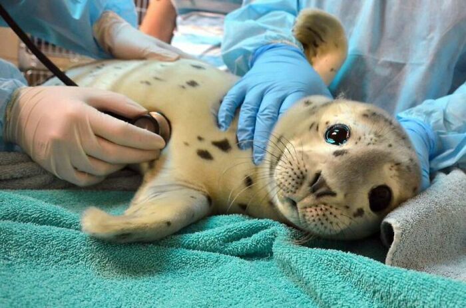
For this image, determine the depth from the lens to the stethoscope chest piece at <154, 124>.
78.7 centimetres
